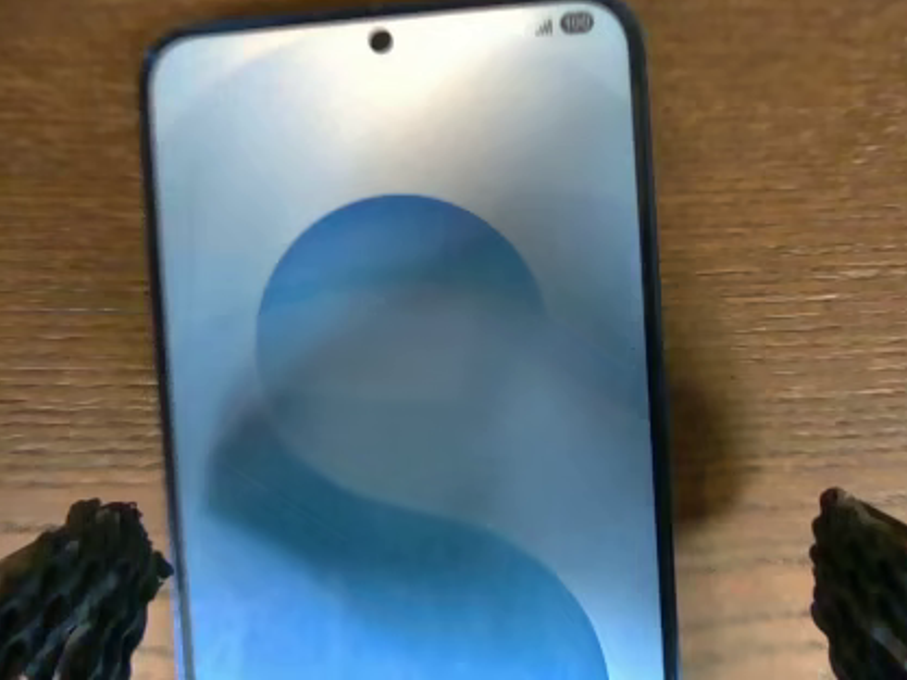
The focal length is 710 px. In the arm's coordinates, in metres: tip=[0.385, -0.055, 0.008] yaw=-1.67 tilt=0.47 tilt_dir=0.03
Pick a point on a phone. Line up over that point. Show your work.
Phone: pixel (412, 389)
Spot straight below the gripper: (486, 517)
Gap right in the picture ≈ -0.012 m
Gap up in the picture ≈ 0.019 m
Picture right, in the arm's axes = (cos(yaw), sin(yaw)) = (cos(-1.67), sin(-1.67)) = (-0.099, -0.995)
Picture up, in the arm's axes = (-sin(yaw), cos(yaw)) = (0.995, -0.099)
Move = gap right · picture right + gap up · picture up = -0.012 · (-0.099, -0.995) + 0.019 · (0.995, -0.099) = (0.020, 0.010) m
Target = tip + move = (0.385, -0.055) + (0.020, 0.010) = (0.405, -0.045) m
Distance to move = √(0.020² + 0.010²) = 0.022 m
Lined up before moving (within 0.02 m)? 0.022 ≥ 0.02, so no
